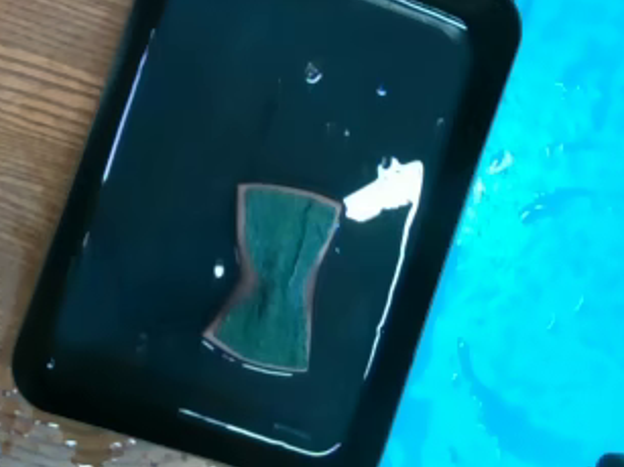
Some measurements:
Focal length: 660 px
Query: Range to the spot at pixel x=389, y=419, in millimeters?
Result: Looks like 339 mm.
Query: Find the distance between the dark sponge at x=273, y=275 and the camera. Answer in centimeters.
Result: 33.7 cm.
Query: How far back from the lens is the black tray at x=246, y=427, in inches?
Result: Estimated at 13.9 in.
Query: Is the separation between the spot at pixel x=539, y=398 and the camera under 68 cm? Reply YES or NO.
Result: YES.
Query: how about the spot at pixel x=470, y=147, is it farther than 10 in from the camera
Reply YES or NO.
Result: YES.
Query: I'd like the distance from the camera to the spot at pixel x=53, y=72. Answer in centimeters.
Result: Roughly 33.9 cm.
